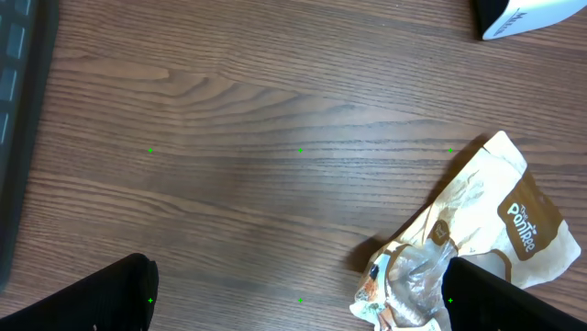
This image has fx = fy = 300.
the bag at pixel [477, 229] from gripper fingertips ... 10 inches
